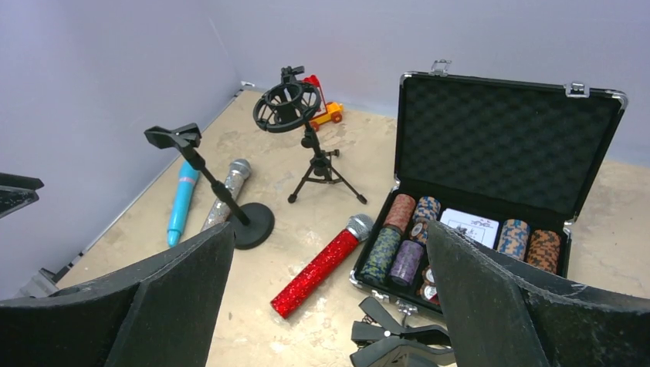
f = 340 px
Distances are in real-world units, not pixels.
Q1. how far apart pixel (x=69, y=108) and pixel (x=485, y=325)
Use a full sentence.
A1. As the crow flies, pixel (x=69, y=108) to pixel (x=485, y=325) is 906 millimeters.

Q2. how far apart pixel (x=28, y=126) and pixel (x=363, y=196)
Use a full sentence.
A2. As the crow flies, pixel (x=28, y=126) to pixel (x=363, y=196) is 700 millimeters.

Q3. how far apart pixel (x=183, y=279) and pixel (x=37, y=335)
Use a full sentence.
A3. As the crow flies, pixel (x=183, y=279) to pixel (x=37, y=335) is 45 millimeters.

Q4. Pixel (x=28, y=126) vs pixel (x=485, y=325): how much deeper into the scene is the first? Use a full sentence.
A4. The extra depth of pixel (x=28, y=126) over pixel (x=485, y=325) is 592 millimeters.

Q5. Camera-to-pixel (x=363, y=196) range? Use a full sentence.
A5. From the lens, pixel (x=363, y=196) is about 694 millimeters away.

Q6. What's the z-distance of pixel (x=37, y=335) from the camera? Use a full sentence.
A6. The camera sees pixel (x=37, y=335) at a depth of 53 millimeters.

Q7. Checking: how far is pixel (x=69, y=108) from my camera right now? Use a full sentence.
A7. The distance between the lens and pixel (x=69, y=108) is 737 millimeters.

